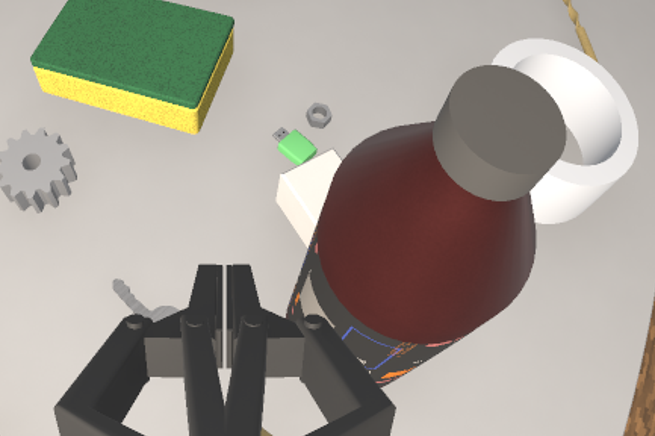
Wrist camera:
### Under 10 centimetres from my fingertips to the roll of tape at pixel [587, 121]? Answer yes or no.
no

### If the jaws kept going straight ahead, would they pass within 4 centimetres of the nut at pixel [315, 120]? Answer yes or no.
no

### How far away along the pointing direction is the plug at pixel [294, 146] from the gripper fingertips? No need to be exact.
16 centimetres

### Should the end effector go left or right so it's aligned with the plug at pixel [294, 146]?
right

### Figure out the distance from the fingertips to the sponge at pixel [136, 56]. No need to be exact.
18 centimetres

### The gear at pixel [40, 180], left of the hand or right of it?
left

